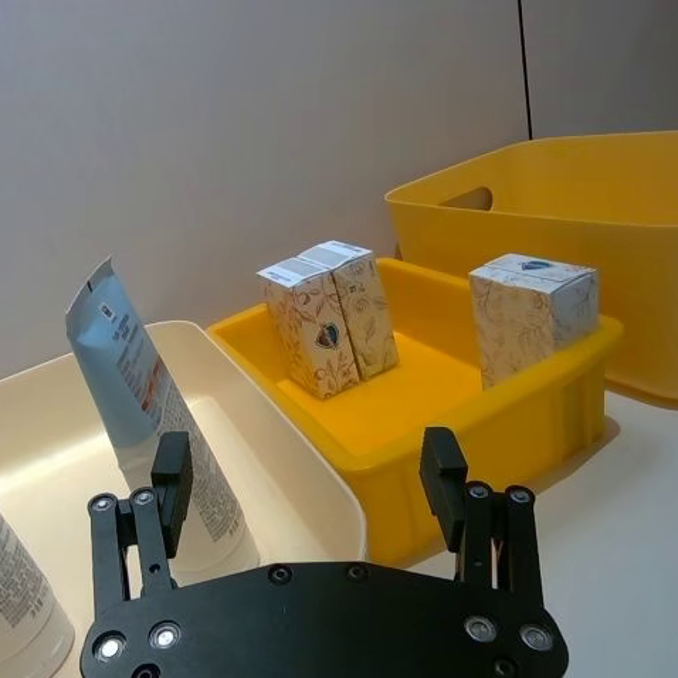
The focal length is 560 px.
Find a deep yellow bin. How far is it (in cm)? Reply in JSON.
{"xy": [518, 429], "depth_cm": 28.2}
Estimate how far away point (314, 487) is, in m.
0.27
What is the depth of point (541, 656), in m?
0.11
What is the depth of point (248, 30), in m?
0.44
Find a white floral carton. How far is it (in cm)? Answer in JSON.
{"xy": [534, 304], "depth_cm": 29.0}
